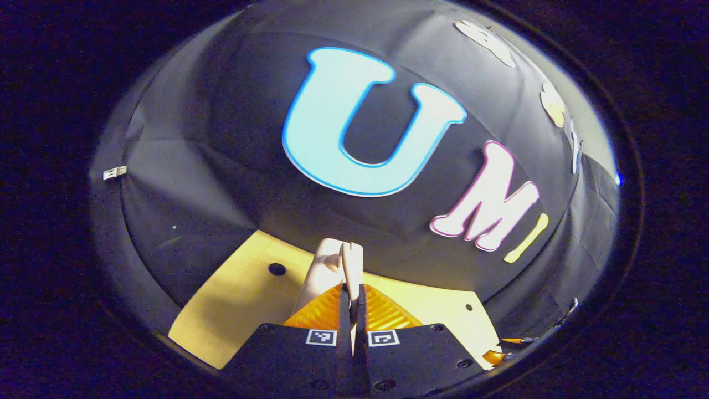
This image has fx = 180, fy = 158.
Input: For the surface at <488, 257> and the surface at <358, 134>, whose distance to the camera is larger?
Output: surface at <488, 257>
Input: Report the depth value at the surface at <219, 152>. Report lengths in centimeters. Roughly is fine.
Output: 32
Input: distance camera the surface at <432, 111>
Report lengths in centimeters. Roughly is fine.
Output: 25
